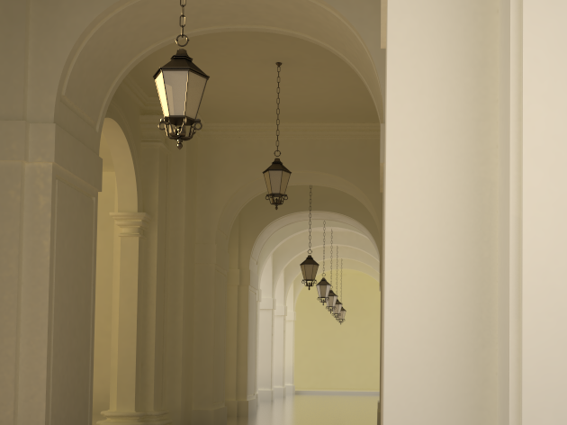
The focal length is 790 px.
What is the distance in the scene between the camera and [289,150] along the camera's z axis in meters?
17.6

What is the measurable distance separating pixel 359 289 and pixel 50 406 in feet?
116

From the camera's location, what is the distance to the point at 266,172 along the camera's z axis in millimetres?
13708

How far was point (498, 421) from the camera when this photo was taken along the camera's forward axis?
3610 mm

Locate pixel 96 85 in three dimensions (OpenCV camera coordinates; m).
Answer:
(-2.23, -1.50, 10.06)

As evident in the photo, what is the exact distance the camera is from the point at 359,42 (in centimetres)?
912

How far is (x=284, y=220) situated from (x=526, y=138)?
19.0 meters

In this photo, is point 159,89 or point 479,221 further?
point 159,89

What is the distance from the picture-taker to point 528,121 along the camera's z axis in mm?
3509

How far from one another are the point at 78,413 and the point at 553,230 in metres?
7.38

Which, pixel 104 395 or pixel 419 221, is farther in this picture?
pixel 104 395

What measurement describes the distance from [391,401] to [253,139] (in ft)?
46.7

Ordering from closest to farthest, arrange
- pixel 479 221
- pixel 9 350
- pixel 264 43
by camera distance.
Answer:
1. pixel 479 221
2. pixel 9 350
3. pixel 264 43

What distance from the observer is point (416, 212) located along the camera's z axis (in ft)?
12.8

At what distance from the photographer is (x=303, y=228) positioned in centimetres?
2713

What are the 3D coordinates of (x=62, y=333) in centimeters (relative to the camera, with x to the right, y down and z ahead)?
(-249, 138, 904)

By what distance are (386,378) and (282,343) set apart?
30.7 metres

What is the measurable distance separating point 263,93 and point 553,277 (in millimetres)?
12668

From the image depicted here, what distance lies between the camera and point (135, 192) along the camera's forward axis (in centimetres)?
1540

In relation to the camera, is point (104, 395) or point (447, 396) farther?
point (104, 395)

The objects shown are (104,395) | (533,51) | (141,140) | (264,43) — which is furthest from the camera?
(104,395)

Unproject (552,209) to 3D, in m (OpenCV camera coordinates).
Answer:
(1.18, -0.02, 3.42)

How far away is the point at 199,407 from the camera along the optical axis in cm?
1672
